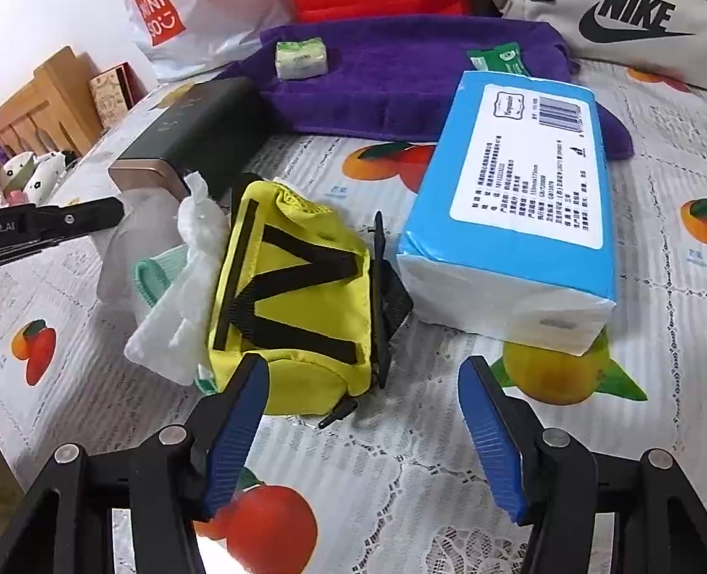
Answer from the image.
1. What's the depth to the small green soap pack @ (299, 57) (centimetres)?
It's roughly 34.8 centimetres from the lens.
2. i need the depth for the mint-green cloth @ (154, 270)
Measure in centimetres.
Its depth is about 15.2 centimetres.
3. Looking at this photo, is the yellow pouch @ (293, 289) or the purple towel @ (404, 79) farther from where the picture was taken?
The farther one is the purple towel.
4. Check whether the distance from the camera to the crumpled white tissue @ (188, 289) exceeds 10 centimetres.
Yes.
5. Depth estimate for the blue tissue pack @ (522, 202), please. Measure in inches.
5.6 inches, roughly.
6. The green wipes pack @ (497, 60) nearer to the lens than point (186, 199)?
No.
